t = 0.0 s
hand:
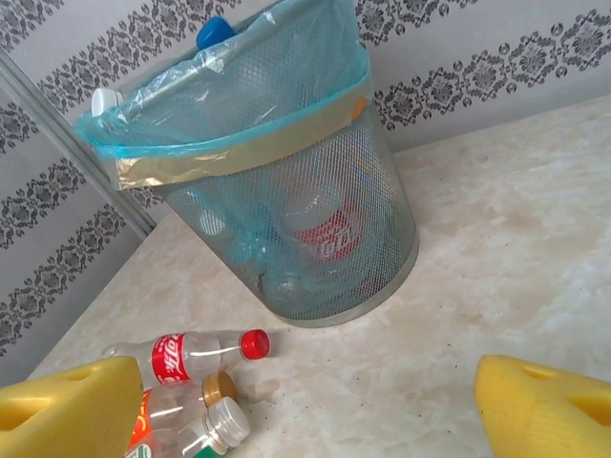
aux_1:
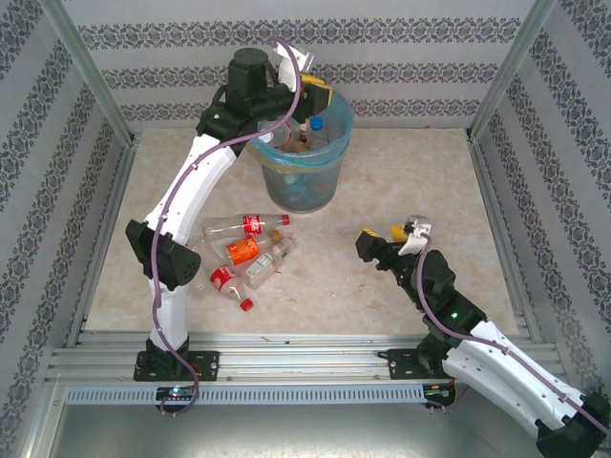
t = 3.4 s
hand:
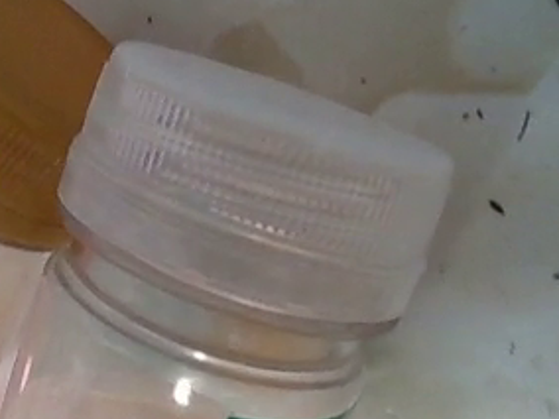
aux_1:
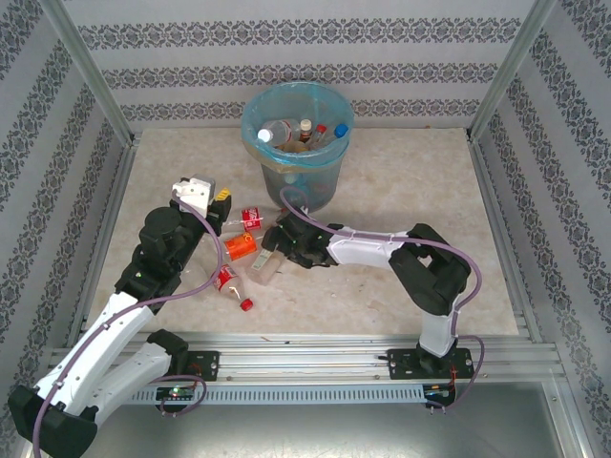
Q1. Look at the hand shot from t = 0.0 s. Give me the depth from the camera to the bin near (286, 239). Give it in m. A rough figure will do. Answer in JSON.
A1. {"answer_m": 0.34}

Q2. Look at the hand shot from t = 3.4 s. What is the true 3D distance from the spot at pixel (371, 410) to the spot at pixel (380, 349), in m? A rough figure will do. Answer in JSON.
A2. {"answer_m": 0.01}

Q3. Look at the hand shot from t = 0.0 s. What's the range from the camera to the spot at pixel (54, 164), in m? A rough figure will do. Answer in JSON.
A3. {"answer_m": 0.81}

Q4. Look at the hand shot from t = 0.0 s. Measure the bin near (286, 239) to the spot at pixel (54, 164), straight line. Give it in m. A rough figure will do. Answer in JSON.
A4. {"answer_m": 0.72}

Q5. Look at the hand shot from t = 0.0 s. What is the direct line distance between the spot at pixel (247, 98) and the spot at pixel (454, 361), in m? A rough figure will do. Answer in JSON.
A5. {"answer_m": 0.26}

